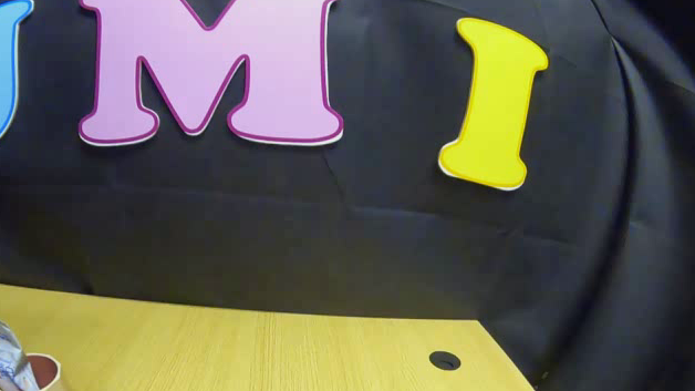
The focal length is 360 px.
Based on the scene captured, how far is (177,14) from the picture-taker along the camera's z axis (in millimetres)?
386

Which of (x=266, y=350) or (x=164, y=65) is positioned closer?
(x=164, y=65)

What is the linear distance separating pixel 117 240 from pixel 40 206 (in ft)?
0.522

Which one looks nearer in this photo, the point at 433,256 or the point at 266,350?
the point at 266,350

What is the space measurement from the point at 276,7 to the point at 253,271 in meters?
0.453

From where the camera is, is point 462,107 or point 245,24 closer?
point 245,24

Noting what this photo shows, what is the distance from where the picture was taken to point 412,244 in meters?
0.559

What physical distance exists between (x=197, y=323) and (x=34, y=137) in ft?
1.432

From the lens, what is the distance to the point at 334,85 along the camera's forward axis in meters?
0.463

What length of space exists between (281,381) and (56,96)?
0.556 m

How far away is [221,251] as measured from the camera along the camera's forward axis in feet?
1.688

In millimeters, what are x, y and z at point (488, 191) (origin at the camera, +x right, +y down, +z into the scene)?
(231, -20, 548)

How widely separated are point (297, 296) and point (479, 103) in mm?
459

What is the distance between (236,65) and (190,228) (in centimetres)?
28.0

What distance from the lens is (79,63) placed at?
370 mm

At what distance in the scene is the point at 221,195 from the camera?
0.482 metres

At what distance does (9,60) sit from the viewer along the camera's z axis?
0.325 m

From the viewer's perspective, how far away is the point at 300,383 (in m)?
0.381

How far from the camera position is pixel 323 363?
17.05 inches

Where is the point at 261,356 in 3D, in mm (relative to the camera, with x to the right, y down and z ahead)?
(-109, 248, 429)

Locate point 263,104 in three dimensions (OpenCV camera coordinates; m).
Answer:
(-0.100, -0.138, 0.450)
